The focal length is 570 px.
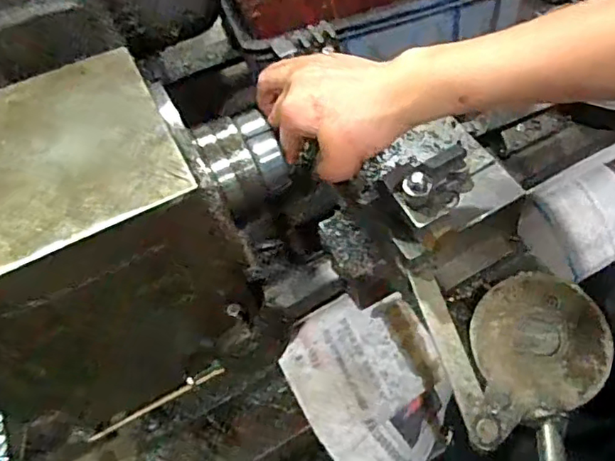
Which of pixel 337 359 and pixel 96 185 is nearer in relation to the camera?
pixel 96 185

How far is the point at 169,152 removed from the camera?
37.2 centimetres

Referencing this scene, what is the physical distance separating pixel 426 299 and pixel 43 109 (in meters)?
0.288

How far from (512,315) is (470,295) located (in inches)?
1.87

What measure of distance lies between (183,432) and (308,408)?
0.116 m

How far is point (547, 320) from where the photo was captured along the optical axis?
39.8 centimetres

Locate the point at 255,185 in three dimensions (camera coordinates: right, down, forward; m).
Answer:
(-0.035, -0.034, 0.440)

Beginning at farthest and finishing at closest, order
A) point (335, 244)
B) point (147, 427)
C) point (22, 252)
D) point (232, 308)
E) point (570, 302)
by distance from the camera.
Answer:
1. point (147, 427)
2. point (335, 244)
3. point (232, 308)
4. point (570, 302)
5. point (22, 252)

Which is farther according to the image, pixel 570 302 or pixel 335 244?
pixel 335 244

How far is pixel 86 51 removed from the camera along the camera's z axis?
594 mm

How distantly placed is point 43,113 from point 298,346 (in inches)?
12.11

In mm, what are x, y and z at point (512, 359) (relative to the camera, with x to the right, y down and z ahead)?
(146, 91, 390)

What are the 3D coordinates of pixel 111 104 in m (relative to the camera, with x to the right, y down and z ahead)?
(-0.125, -0.084, 0.404)

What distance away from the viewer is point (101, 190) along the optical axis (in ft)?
1.193

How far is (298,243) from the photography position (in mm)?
519

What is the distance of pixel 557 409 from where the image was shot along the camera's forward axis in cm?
36.8

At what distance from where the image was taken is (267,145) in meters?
0.443

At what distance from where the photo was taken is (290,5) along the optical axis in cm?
64.7

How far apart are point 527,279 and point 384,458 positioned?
1.223 feet

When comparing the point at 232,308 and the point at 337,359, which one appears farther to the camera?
the point at 337,359

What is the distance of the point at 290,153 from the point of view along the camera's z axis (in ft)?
1.440

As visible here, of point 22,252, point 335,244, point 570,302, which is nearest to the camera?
point 22,252

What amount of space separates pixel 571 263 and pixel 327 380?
29.2cm
